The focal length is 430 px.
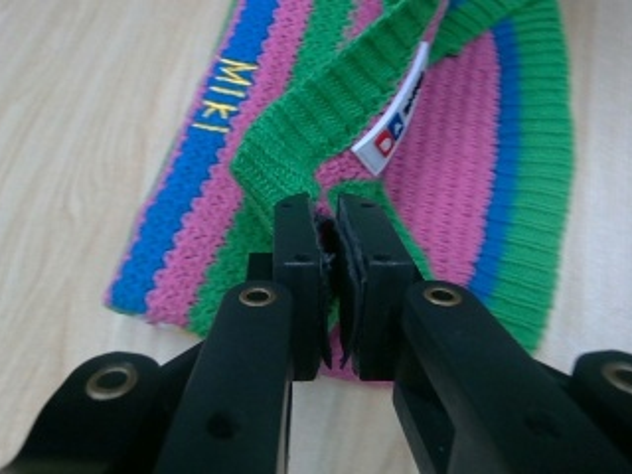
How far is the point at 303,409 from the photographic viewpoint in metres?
0.132

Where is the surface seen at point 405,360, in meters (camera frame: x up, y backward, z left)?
(-0.022, -0.077, -0.016)

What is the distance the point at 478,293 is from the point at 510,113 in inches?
2.70

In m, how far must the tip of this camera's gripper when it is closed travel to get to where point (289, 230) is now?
0.024

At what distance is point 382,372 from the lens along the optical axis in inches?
3.27

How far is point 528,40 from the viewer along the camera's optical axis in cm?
16.5

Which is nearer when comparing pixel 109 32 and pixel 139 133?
pixel 139 133

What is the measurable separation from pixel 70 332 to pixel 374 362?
0.437 ft

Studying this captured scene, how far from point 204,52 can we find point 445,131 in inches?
4.98

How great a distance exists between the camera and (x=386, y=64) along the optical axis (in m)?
0.150

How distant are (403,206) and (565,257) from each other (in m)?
0.051

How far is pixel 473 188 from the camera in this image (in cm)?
14.8

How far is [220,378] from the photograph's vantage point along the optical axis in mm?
57

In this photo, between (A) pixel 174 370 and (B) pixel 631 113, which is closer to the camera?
(A) pixel 174 370

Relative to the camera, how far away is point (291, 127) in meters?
0.125

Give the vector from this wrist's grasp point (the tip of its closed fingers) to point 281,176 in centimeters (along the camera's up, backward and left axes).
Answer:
(1.9, -0.7, 1.3)

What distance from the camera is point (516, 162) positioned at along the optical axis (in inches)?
5.87

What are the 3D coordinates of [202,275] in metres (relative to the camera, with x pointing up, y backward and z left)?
(-0.014, -0.152, 0.041)

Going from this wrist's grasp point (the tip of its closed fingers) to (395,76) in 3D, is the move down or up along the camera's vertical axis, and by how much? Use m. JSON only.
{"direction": "up", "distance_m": 0.058}

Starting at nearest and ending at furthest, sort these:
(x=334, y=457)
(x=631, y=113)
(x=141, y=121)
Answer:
(x=334, y=457) < (x=631, y=113) < (x=141, y=121)

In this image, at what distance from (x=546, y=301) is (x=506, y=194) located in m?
0.037

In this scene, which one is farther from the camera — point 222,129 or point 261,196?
point 222,129

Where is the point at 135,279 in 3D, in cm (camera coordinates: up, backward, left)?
(-1.6, -15.7, 6.8)

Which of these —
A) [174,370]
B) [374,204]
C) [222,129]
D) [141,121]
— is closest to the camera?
[174,370]

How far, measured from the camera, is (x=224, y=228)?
0.160 metres

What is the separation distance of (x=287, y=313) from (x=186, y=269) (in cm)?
9.5

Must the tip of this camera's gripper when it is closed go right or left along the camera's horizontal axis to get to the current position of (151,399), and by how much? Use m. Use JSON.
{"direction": "left", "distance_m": 0.025}
